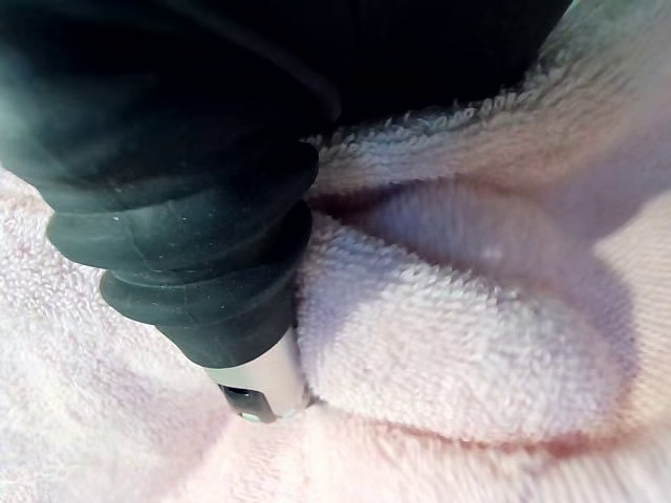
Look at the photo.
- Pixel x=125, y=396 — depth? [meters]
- Roughly 0.096 meters.
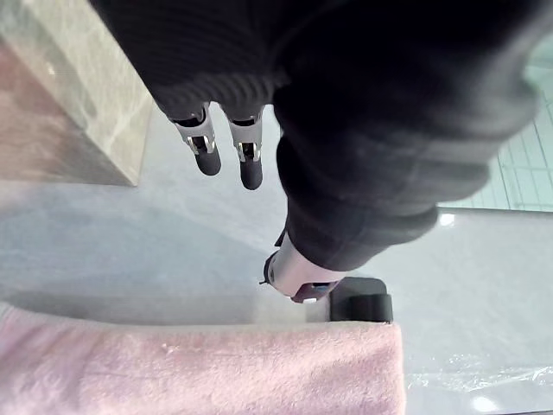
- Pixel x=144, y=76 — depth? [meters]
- Roughly 0.089 meters.
